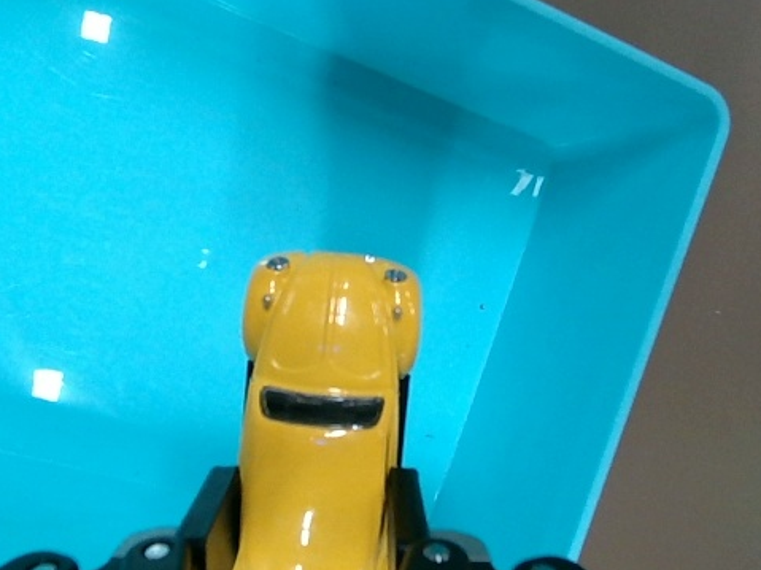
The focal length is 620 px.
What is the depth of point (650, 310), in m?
0.226
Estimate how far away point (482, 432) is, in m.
0.305
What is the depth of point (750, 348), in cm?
35.9
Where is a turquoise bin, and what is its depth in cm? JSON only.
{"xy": [115, 99], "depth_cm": 27.1}
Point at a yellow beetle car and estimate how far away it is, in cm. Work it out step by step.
Location: (329, 318)
Opposite edges: (242, 445), (399, 452)
Apparent span = sqrt((399 - 242)**2 + (452 - 445)**2) = 157 px
Real span ~ 3.9 cm
Distance = focal length * real span / apparent span = 620 * 3.9 / 157 = 15.4 cm
